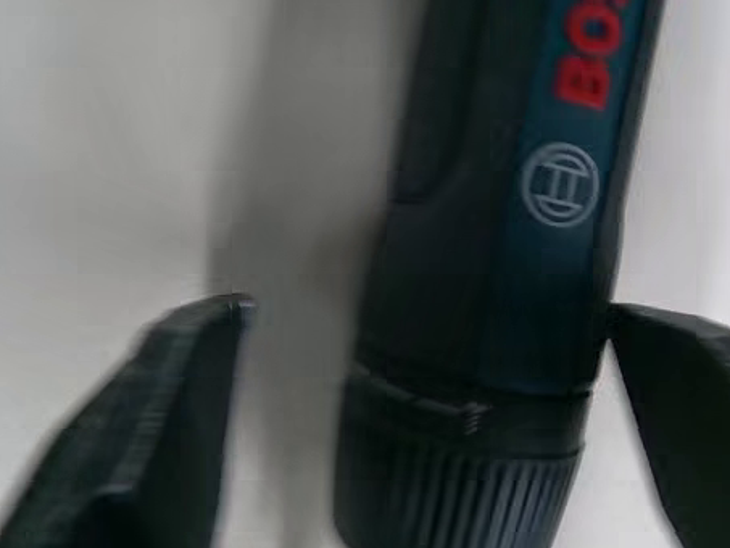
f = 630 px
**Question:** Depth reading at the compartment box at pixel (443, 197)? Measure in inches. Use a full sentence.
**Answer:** This photo doesn't show any compartment box.

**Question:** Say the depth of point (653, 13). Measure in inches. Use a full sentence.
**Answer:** The distance from the camera to point (653, 13) is 3.5 inches.

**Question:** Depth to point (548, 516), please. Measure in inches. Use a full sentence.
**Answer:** Measured from the camera, point (548, 516) is 3.8 inches away.

